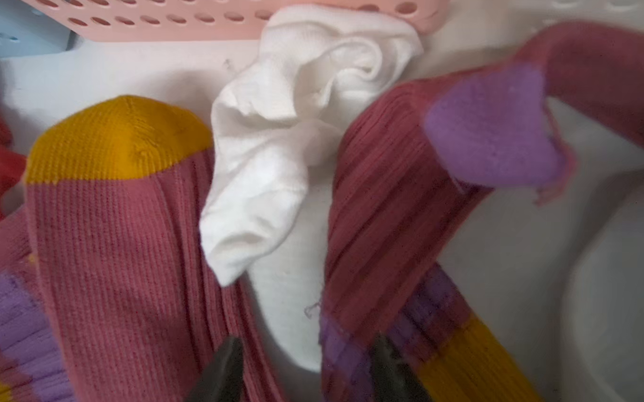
camera range to the surface at (138,243) - 11cm
the surface at (275,391) ↔ the surface at (523,5) distance - 15cm
the surface at (523,5) depth value - 10cm
the surface at (275,391) depth from viewpoint - 12cm
depth reading for the surface at (167,234) - 12cm
Euclidean distance the surface at (167,234) to the surface at (338,62) - 9cm
the surface at (188,302) depth - 12cm
